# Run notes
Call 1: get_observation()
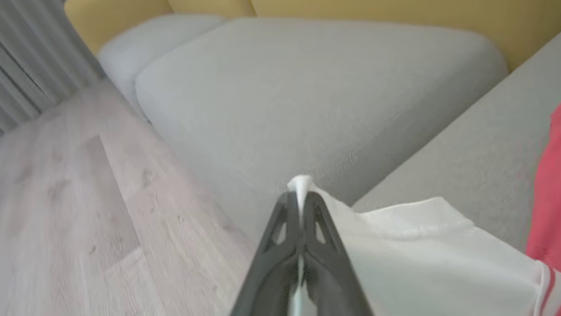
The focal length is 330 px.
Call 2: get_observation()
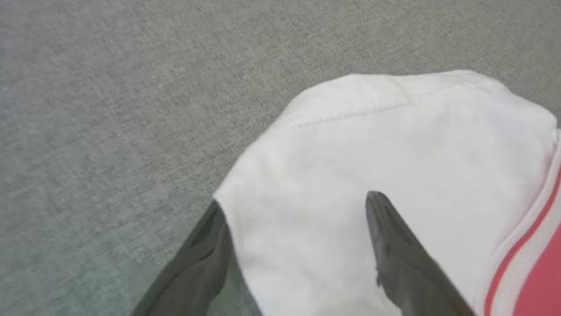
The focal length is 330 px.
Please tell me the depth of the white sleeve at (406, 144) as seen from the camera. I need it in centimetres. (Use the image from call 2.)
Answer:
12.8 centimeters.
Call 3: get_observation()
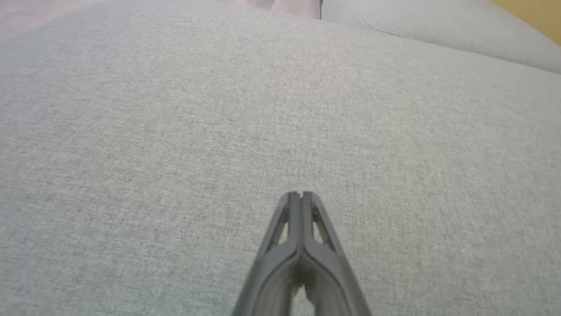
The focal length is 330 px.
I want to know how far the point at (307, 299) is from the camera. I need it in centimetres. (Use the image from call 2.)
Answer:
9.9 centimeters.
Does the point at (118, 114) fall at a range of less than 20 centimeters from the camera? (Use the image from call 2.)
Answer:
Yes.
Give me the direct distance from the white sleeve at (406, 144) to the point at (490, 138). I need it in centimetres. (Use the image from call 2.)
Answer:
4.4 centimeters.
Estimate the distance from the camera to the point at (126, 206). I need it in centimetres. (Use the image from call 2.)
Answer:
9.8 centimeters.
